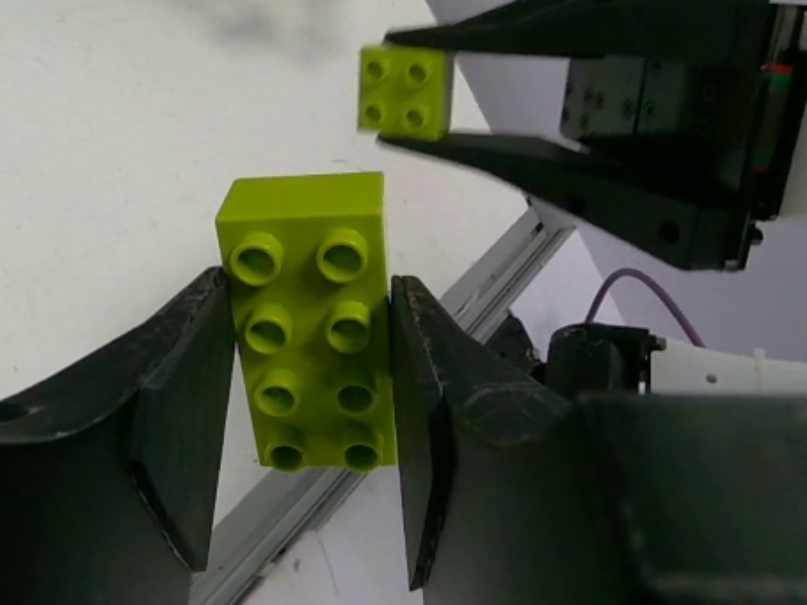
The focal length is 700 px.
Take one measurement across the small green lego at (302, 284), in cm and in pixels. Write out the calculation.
Physical size ≈ 6.4 cm
Edge pixels: (297, 177), (312, 465)
Apparent size = sqrt((312 - 297)^2 + (465 - 177)^2) = 288 px
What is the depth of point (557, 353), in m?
0.495
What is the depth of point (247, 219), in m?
0.132
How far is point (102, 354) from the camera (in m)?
0.097
